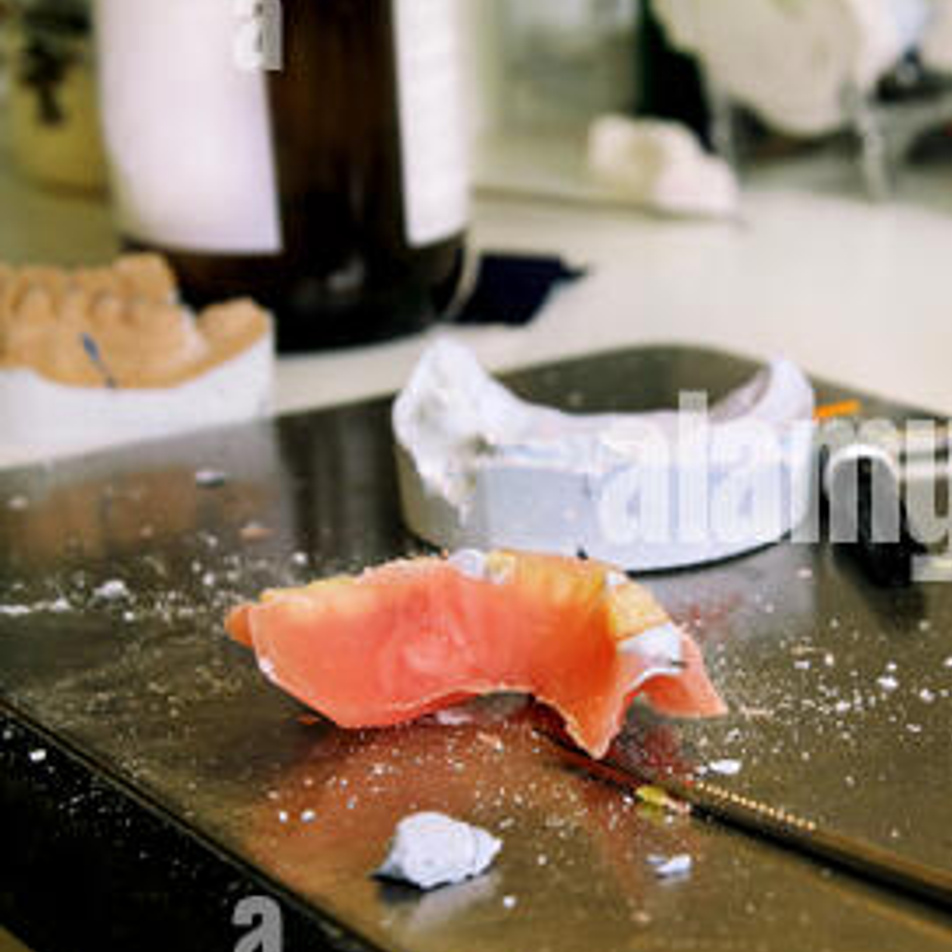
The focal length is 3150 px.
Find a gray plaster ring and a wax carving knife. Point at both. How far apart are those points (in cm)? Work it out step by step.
Gray plaster ring: at (600, 467), depth ≈ 65.3 cm
Wax carving knife: at (845, 855), depth ≈ 53.1 cm
Difference across the image ≈ 8.3 cm
Depth difference = 65.3 - 53.1 = 12.2 cm
Straight-line distance = √(difference across the image² + depth difference²) = √(8.3² + 12.2²) = 14.8 cm
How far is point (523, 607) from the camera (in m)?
0.589
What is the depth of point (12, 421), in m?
0.775
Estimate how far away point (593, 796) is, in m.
0.559
